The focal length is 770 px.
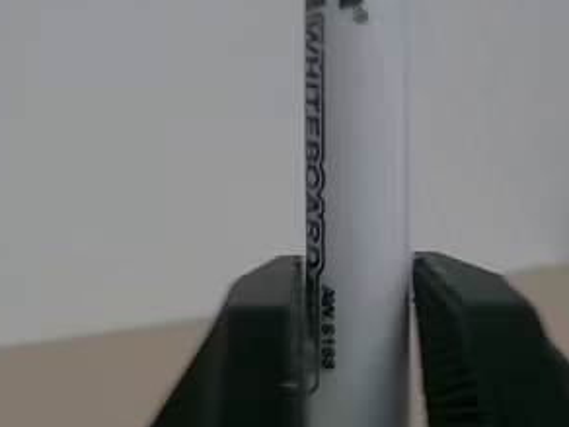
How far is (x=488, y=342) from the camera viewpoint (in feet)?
0.23

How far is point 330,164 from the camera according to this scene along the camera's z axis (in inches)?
3.77

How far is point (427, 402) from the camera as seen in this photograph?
0.269ft

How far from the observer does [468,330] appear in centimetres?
7.3

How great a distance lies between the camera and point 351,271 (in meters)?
0.10

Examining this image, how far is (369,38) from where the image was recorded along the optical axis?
95 millimetres

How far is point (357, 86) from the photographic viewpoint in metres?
0.10

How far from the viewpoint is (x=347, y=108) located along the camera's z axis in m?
0.10

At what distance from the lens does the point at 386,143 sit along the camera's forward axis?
96 mm
